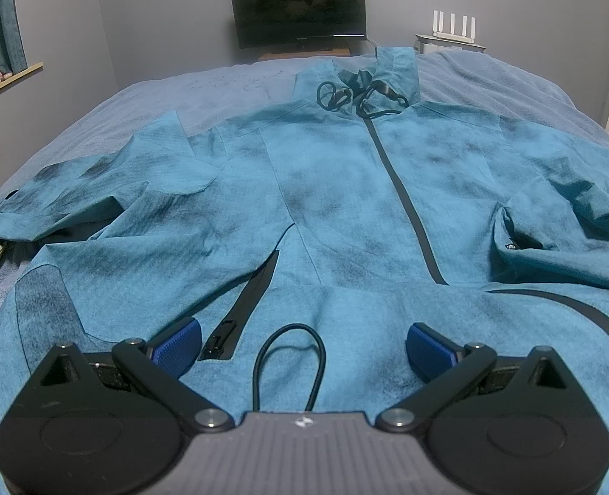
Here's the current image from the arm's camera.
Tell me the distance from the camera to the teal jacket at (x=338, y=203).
About 41.0 cm
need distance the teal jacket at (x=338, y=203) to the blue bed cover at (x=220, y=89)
About 63.2 cm
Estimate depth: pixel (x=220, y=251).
About 32.2 cm
